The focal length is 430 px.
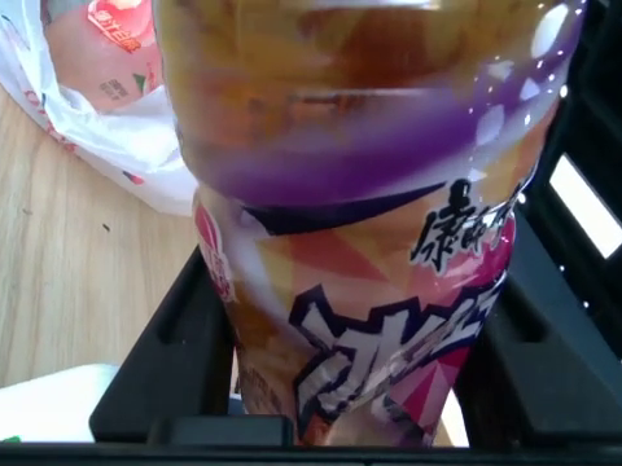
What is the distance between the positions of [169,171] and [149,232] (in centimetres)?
8.4

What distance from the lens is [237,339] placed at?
3.50 inches

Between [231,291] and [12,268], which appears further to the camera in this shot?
[12,268]

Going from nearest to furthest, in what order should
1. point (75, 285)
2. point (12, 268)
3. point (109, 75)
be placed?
1. point (12, 268)
2. point (75, 285)
3. point (109, 75)

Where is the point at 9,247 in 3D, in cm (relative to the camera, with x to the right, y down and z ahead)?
(-12.9, 0.6, 17.9)

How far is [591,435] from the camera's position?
64 mm

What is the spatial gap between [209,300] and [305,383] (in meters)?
0.027

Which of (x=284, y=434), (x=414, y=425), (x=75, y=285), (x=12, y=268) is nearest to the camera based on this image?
(x=284, y=434)

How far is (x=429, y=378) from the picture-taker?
8.2 centimetres

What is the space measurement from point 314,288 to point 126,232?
0.243m

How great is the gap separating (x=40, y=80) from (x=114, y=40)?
0.080 m

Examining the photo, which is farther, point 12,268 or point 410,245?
point 12,268

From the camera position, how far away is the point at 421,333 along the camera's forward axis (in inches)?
2.95

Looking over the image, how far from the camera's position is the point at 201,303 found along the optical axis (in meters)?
0.090

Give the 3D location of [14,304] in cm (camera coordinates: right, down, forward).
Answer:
(-12.1, 2.9, 16.9)

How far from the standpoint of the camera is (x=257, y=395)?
93 millimetres

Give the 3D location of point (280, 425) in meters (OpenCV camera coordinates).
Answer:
(-0.005, 0.029, 0.063)

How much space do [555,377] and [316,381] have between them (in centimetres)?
4.1

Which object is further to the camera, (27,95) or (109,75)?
(109,75)

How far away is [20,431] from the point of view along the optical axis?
0.371ft

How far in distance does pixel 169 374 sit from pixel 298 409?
28 mm

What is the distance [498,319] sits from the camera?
86 millimetres

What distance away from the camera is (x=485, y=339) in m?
0.083
